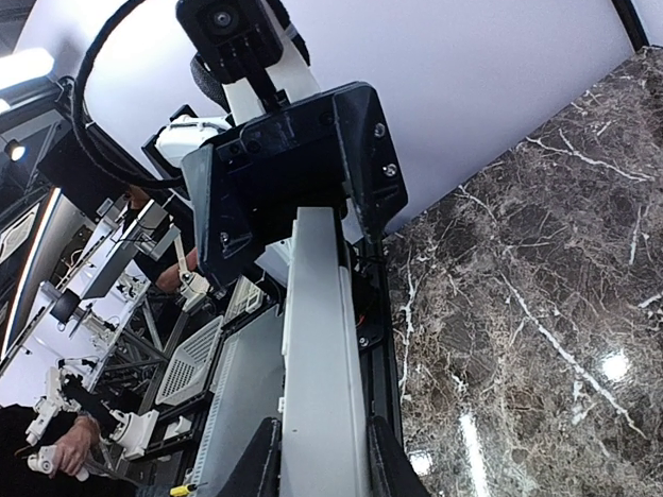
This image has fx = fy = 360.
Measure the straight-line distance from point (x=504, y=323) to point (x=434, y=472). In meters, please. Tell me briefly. Roughly 0.187 meters in a straight line.
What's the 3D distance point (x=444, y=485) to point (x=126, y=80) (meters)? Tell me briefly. Around 0.834 meters.
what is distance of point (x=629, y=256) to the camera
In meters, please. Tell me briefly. I'd say 0.308 meters.
